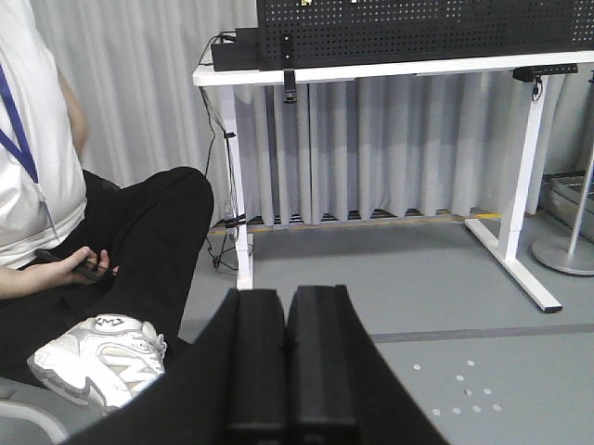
Question: How far does pixel column 297, row 111 sit from pixel column 520, row 325? In metres, please. Digits only.
Answer: 1.2

Question: How far does pixel column 461, row 75 sit from pixel column 27, row 299? In metres, please. Digits only.
Answer: 1.8

Question: How far does pixel column 319, row 241 sit from pixel column 434, row 141? In metres, please. Digits only.
Answer: 0.7

Question: how much further is pixel column 319, row 241 than pixel column 27, row 299 from the cam
In metres, please. Digits only.
Answer: 1.2

Question: When you look at this picture and think about how far things are from the camera, which would you say is nearer, pixel column 461, row 75 or pixel column 520, row 325?
Answer: pixel column 520, row 325

Question: Compute the depth of pixel column 532, row 58 in camera coordinates. In metres, please. Digits only.
Answer: 1.2

Question: distance camera pixel column 297, row 111
In metres, please. Digits only.
Answer: 2.0

Question: does pixel column 434, row 141 sit further than 1.3 metres away from the lens
(yes/no)
Answer: yes

